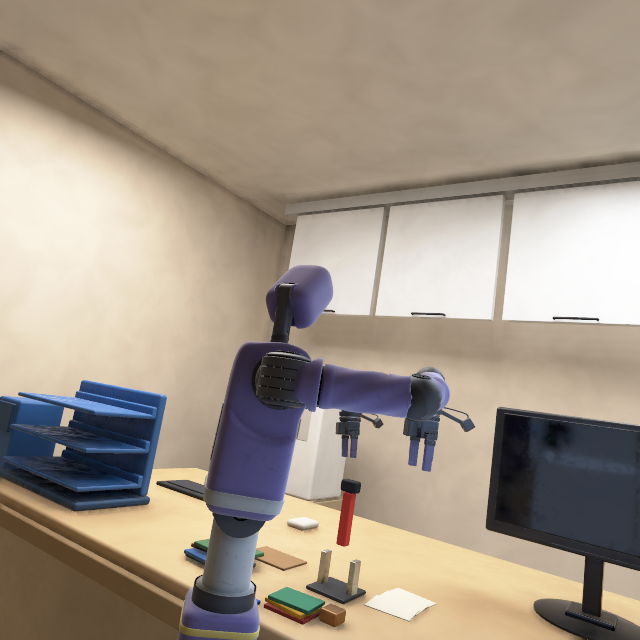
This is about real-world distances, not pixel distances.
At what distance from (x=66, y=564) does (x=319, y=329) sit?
3.328m

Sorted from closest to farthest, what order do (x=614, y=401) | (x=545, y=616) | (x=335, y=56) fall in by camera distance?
(x=545, y=616)
(x=335, y=56)
(x=614, y=401)

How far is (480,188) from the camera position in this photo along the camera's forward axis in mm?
3572

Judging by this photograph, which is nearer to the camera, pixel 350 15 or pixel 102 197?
pixel 350 15

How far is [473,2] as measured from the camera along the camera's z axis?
2.138 m

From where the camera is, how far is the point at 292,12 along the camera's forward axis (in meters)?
2.352

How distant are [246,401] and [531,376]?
3159 mm

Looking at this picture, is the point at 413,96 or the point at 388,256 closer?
the point at 413,96

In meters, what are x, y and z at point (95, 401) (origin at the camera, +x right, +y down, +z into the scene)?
(-1.041, 0.378, 2.324)

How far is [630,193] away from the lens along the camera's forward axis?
305.4 cm

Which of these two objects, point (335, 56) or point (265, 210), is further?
point (265, 210)

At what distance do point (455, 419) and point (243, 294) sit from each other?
3.857 metres

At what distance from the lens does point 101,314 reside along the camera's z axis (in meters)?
3.597

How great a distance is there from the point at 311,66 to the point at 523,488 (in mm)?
2311

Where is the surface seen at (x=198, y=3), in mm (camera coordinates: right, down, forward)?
(-579, -1508, 2389)

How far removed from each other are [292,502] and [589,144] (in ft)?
8.861

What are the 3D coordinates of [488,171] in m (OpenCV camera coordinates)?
(1.183, -1.043, 3.522)

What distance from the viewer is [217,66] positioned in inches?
111.69

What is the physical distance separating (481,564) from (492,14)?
90.92 inches

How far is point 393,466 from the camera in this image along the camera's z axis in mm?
4041

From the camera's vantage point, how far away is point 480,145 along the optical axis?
3214 mm

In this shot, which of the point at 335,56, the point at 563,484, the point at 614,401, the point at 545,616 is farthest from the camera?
the point at 614,401

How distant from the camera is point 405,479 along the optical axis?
3.963 metres
